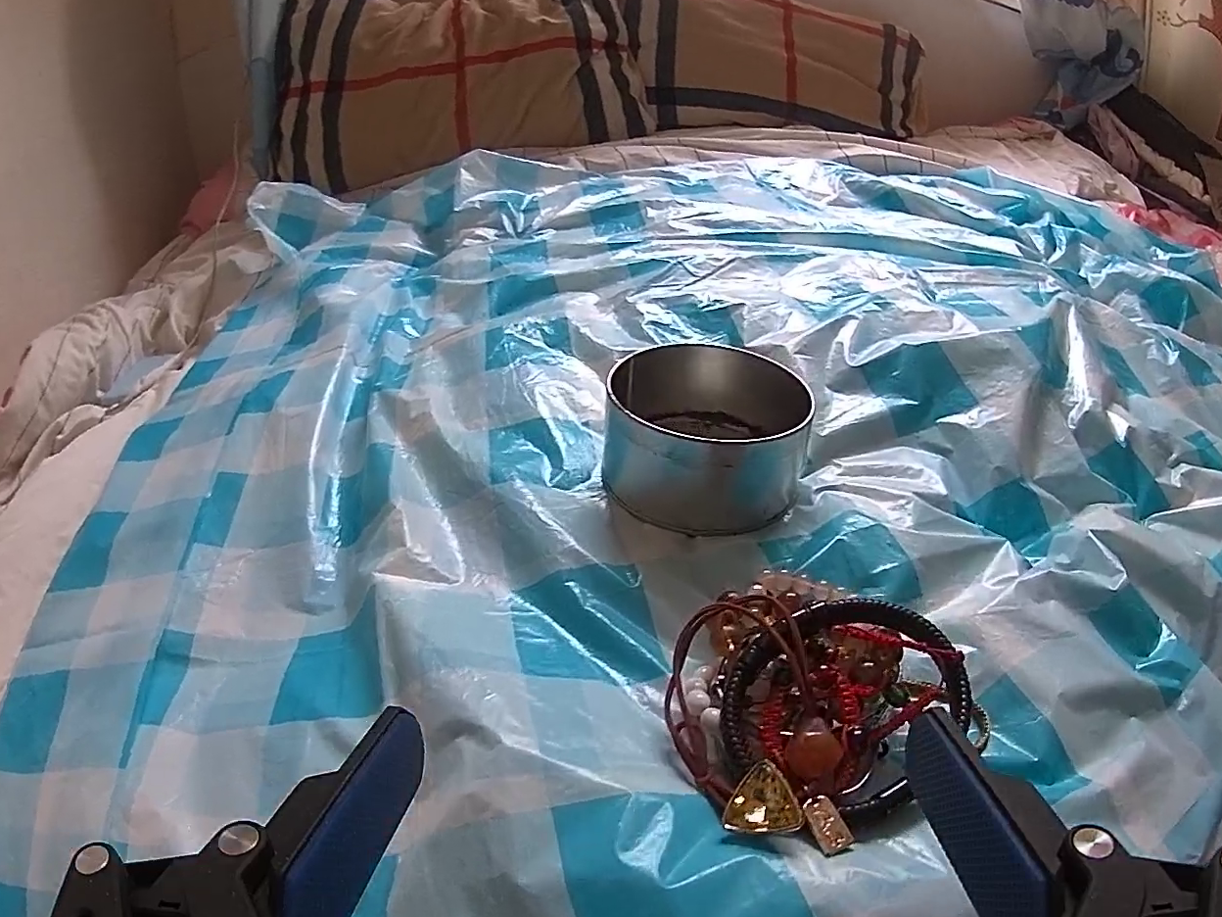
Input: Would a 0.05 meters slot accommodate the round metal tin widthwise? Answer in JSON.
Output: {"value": false}
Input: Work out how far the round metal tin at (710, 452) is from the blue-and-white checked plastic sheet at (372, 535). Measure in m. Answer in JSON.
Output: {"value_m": 0.161}
